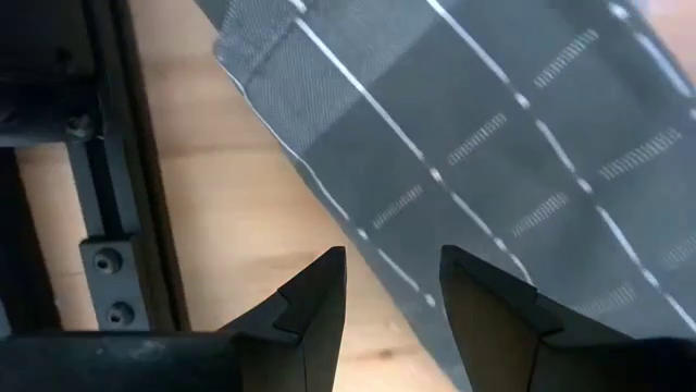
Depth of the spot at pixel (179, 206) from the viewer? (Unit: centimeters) Approximately 14.0 cm
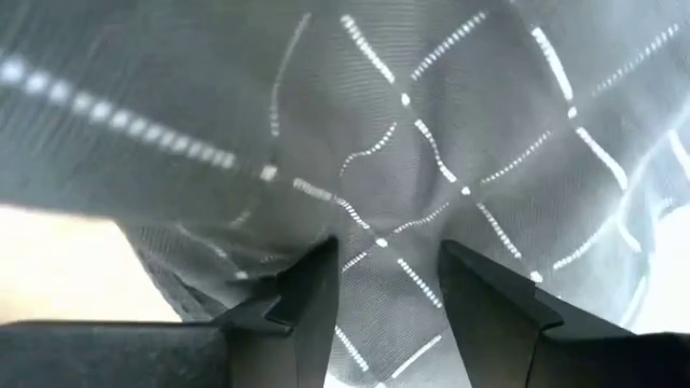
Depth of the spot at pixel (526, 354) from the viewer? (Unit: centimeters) Approximately 5.9 cm
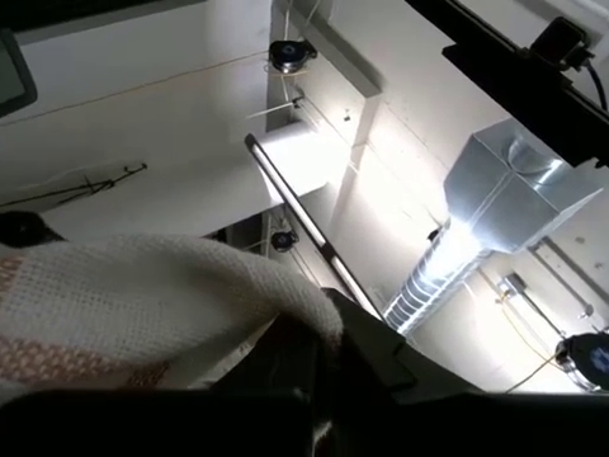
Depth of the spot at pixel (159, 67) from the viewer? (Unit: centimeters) Approximately 250.4 cm
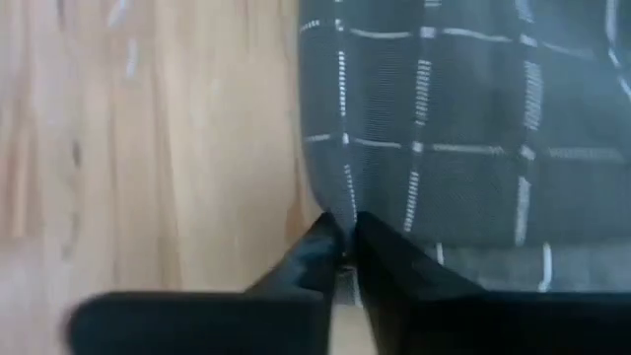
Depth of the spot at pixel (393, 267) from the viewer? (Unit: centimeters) Approximately 7.0 cm
